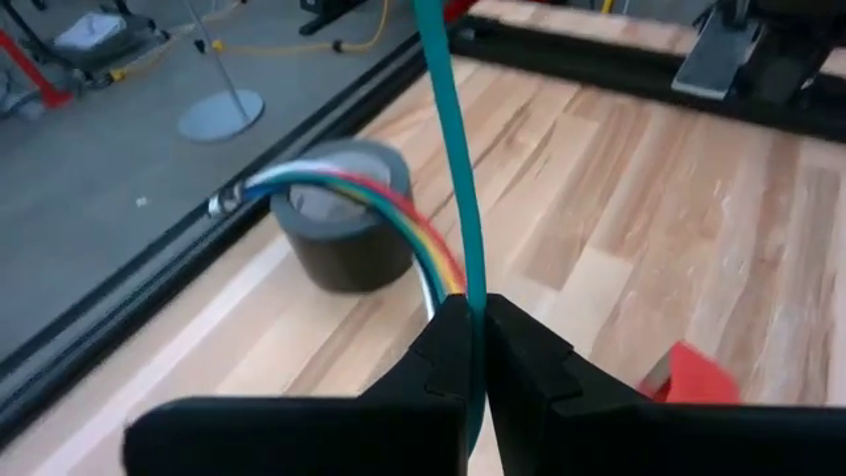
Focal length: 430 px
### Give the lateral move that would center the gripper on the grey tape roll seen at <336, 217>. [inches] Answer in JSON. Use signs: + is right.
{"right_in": -3.0}

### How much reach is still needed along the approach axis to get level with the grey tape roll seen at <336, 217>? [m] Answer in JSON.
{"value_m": 0.196}

